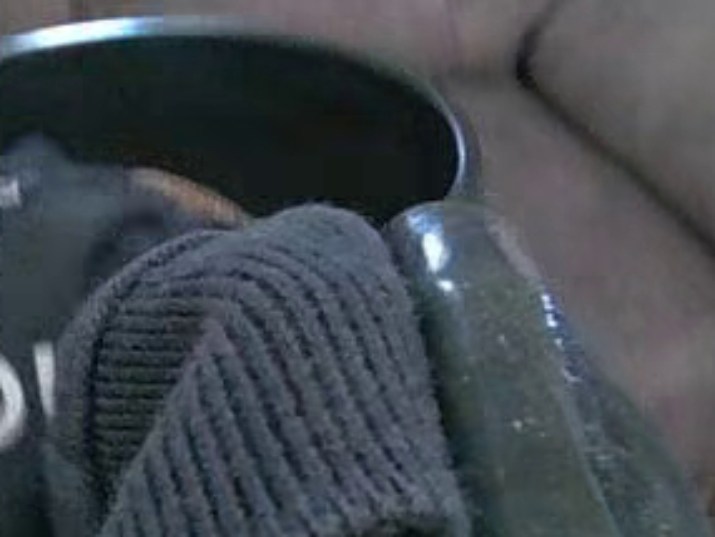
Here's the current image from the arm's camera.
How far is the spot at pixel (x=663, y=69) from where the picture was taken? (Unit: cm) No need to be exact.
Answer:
around 103 centimetres
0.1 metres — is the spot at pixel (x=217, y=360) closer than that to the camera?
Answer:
yes
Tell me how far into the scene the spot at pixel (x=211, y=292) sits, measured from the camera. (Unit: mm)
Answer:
around 69 millimetres
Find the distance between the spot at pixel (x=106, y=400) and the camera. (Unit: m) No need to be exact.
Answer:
around 0.08 metres
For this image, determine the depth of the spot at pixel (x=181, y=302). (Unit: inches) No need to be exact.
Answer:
around 3 inches
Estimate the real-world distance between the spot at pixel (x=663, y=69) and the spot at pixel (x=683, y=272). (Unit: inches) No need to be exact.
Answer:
around 9 inches
